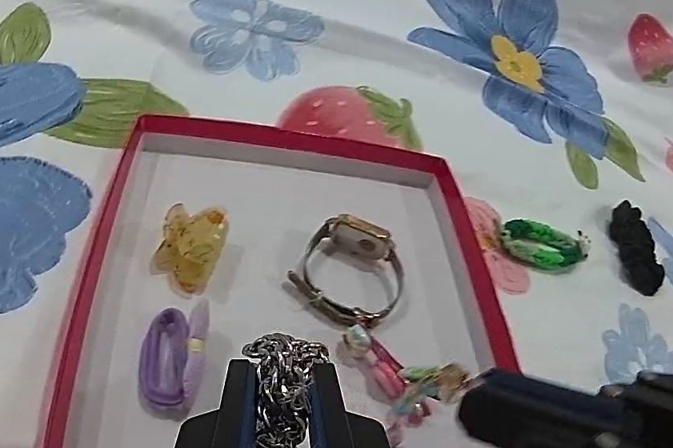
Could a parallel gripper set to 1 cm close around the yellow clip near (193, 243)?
No.
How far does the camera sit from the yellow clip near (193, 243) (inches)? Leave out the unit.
9.7
